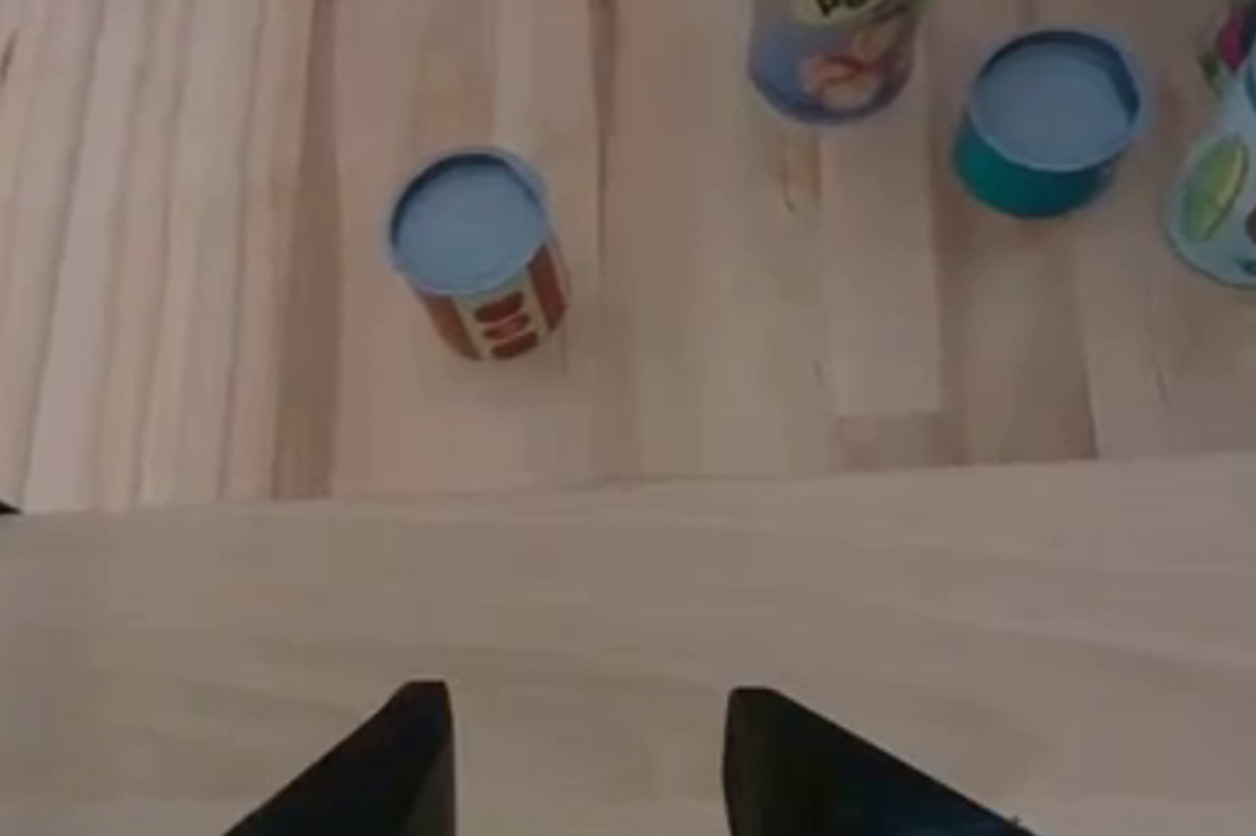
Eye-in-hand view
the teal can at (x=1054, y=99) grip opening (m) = 0.07
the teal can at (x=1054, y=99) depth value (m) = 0.43
